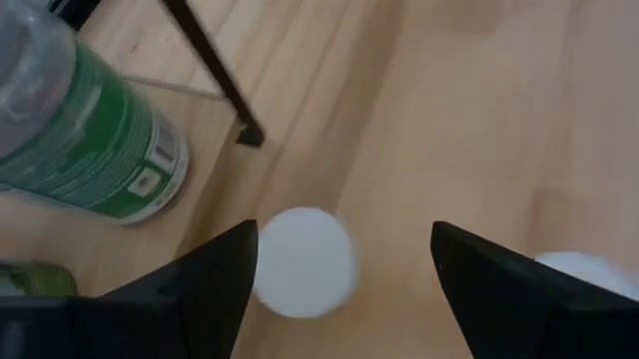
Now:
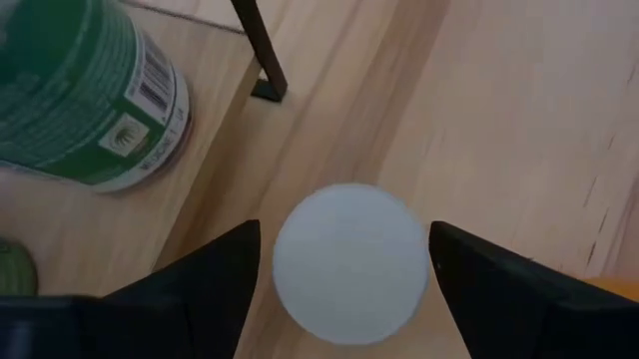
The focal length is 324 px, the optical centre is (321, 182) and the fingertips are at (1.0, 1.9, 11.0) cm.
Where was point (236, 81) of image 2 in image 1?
[223, 136]
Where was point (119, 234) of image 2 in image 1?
[137, 255]
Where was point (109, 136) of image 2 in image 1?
[135, 183]
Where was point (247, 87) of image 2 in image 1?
[231, 138]
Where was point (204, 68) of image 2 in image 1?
[198, 129]
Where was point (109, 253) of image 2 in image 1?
[130, 271]
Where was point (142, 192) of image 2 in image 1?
[154, 223]
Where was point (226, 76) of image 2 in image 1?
[215, 133]
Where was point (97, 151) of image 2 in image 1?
[126, 194]
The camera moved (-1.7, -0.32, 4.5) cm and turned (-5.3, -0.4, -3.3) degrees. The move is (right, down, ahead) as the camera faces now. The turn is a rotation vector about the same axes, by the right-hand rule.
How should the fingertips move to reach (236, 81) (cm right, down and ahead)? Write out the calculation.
In image 1: (223, 136)
Lens distortion: small, but the shift is too small to rely on once the turn is undone
Estimated depth ~ 13.7 cm
Right of the camera = (x - centre x) * depth / focal length = (236 - 321) * 13.7 / 324 = -3.6 cm
Down from the camera = (y - centre y) * depth / focal length = (81 - 182) * 13.7 / 324 = -4.3 cm
Offset = (right, down, depth) - fingertips = (-3.6, -4.3, 13.7) - (1.0, 1.9, 11.0) = (-4.6, -6.2, 2.7) cm
If I closed now, would that point be between the fingertips? no
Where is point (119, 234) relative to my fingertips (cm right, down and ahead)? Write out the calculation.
In image 1: (137, 255)
Lens distortion: small
With the camera's turn undone = (137, 255) rotated by (5.3, 0.4, 3.3) degrees = (140, 213)
Parallax in x = 140 - 119 = 21 px
Pixels from centre = 140 - 321 = -181 px
Depth = (focal length * move right - pixels from centre * move ahead) / parallax = (324 * (-1.7) - (-181) * 4.5) / 21 = (-550.8 - (-814.5)) / 21 = 263.7 / 21 = 12.6 cm
Right of the camera = (x - centre x) * depth / focal length = (119 - 321) * 12.6 / 324 = -7.9 cm
Down from the camera = (y - centre y) * depth / focal length = (234 - 182) * 12.6 / 324 = 2.0 cm
Offset = (right, down, depth) - fingertips = (-7.9, 2.0, 12.6) - (1.0, 1.9, 11.0) = (-8.9, 0.1, 1.6) cm
If I closed now, would that point be between the fingertips? no
